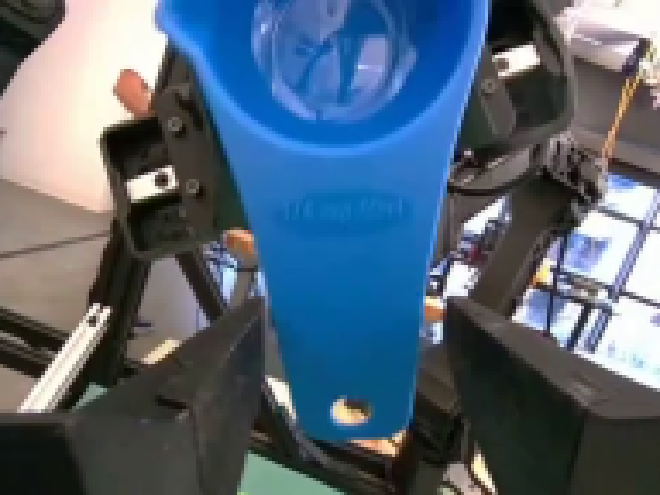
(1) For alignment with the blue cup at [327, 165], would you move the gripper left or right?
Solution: left
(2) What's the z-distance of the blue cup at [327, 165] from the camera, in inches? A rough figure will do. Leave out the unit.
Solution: 3
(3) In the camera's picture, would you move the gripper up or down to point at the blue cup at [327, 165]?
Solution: up
